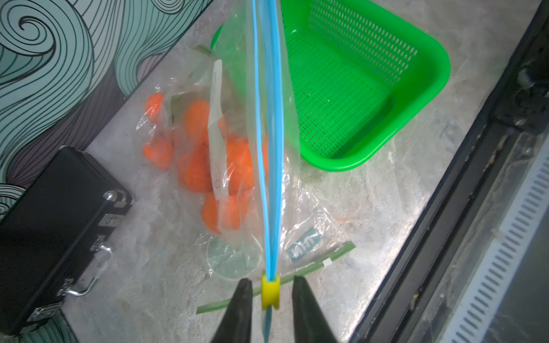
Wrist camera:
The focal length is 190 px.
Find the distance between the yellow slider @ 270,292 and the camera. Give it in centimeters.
8.7 cm.

